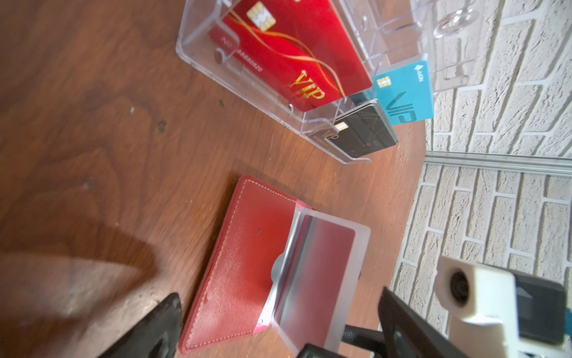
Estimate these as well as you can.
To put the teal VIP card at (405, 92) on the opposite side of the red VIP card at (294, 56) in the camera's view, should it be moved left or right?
Left.
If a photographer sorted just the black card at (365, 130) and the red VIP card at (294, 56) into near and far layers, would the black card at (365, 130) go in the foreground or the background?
The background.
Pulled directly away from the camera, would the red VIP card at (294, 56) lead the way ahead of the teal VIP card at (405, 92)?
No.
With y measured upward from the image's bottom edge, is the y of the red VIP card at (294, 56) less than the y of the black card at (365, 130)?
No.
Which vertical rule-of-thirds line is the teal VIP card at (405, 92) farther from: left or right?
Left.
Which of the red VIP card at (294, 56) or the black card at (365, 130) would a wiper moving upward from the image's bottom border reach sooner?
The black card.
